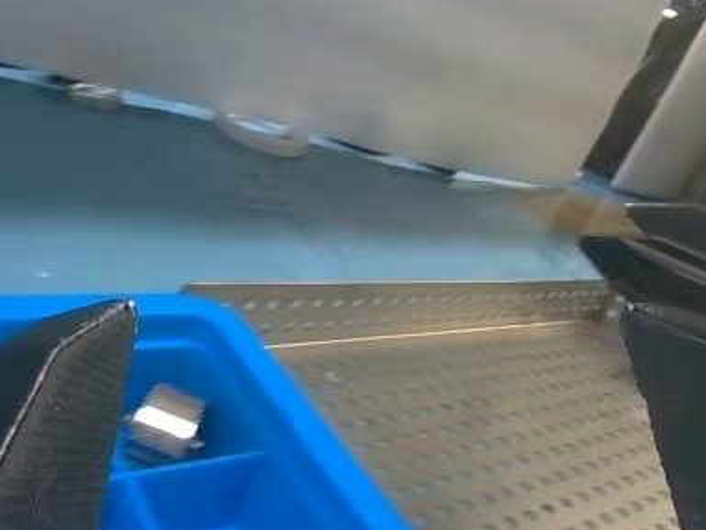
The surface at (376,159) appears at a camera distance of 31 inches.
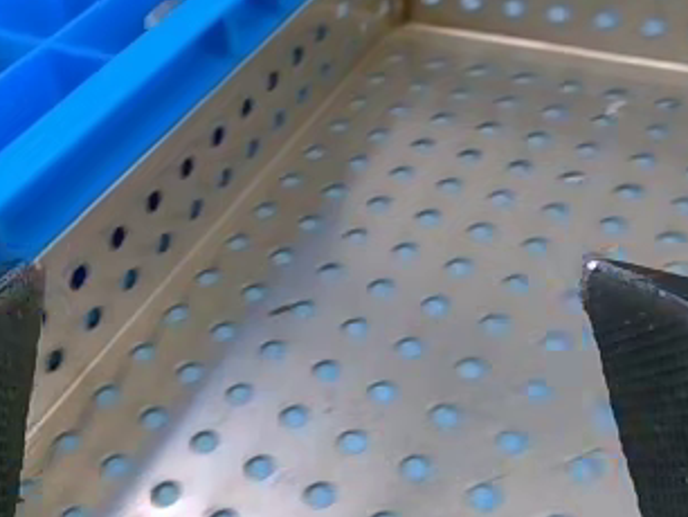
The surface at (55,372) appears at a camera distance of 8 inches.
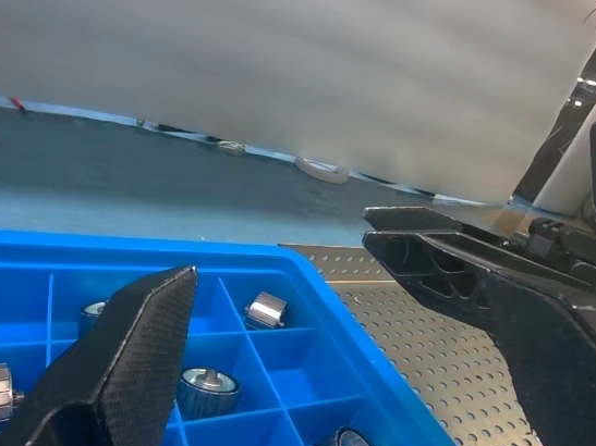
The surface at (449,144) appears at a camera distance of 31 inches.
